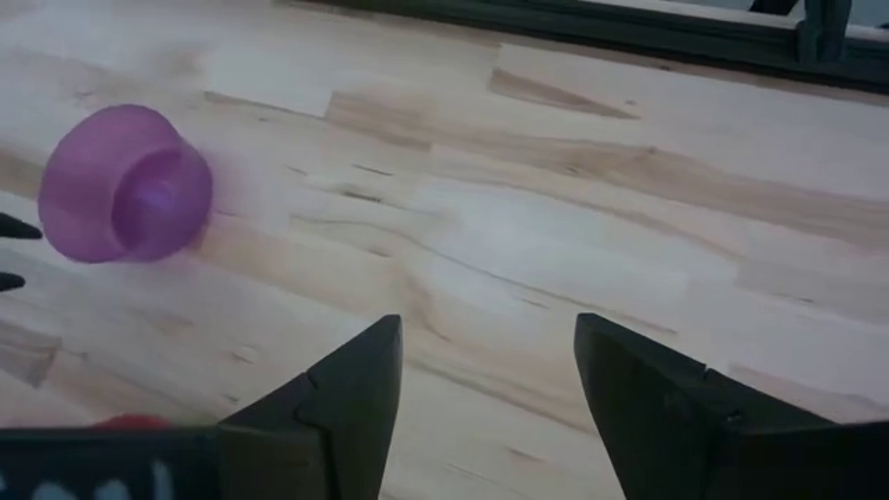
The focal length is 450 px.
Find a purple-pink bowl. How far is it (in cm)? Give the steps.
Position in the image: (128, 182)
Opposite edges: (41, 185), (209, 180)
Span in the image = √((209 - 41)² + (185 - 180)²) = 168 px
Real span ≈ 12.2 cm
Depth = focal length · real span / span in the image = 450 · 12.2 / 168 = 32.7 cm
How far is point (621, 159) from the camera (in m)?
0.295
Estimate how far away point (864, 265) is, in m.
0.255
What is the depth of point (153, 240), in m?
0.342
